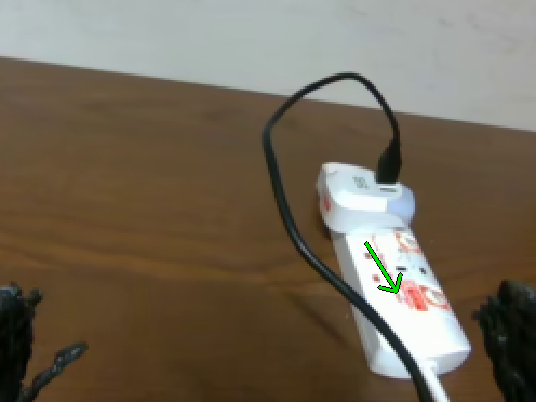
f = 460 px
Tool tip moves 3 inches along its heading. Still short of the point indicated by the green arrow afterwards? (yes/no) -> yes
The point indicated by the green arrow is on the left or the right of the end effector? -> right
